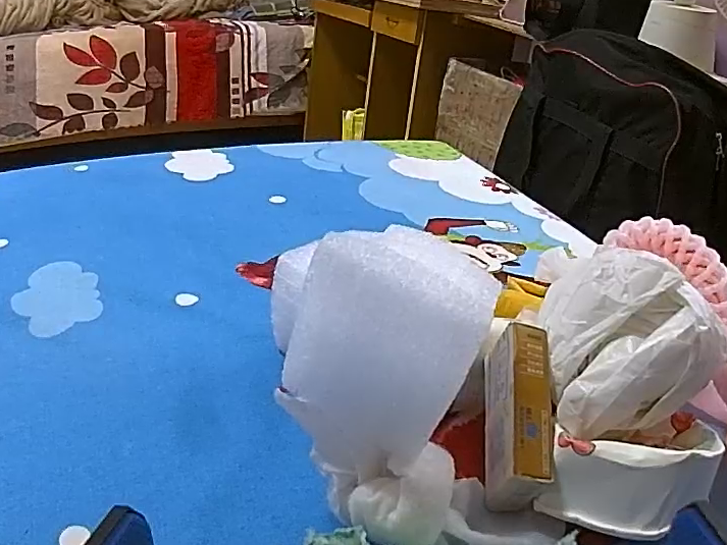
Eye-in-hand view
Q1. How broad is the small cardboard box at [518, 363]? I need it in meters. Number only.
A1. 0.025

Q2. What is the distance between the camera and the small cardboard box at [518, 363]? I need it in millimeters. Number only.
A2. 232

